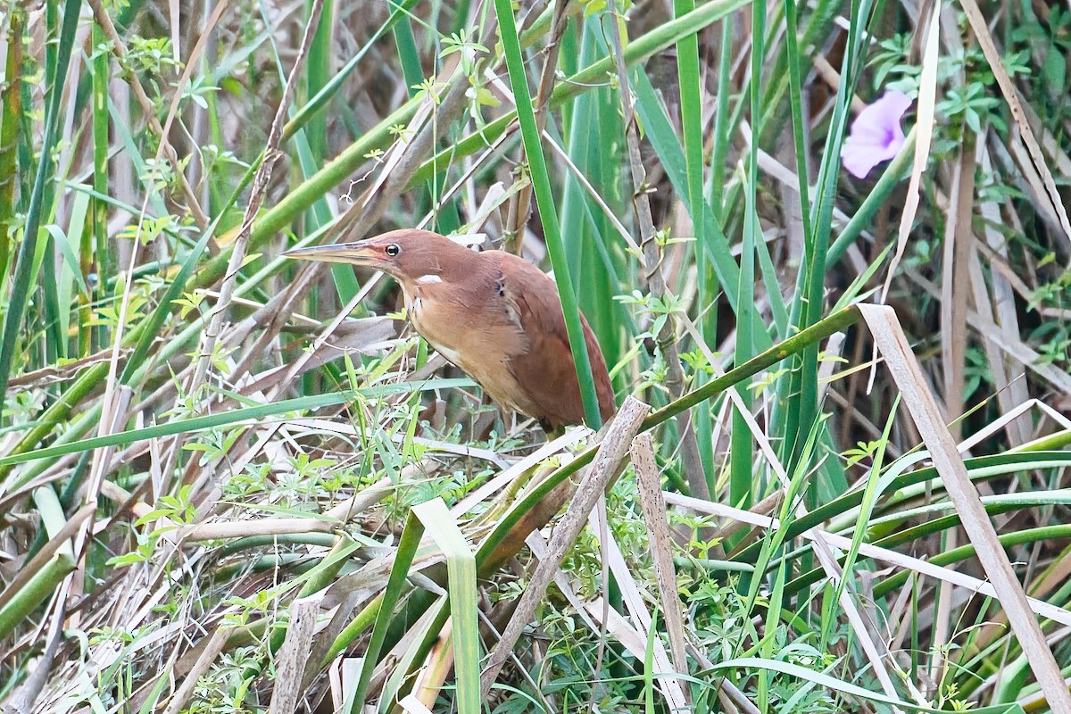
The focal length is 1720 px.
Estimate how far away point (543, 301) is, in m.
1.147
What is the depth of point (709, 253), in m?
1.058
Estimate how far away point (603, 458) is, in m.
0.891
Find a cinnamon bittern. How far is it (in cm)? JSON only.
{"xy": [486, 319], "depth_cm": 113.0}
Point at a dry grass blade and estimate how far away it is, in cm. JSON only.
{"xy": [568, 530], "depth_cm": 90.0}
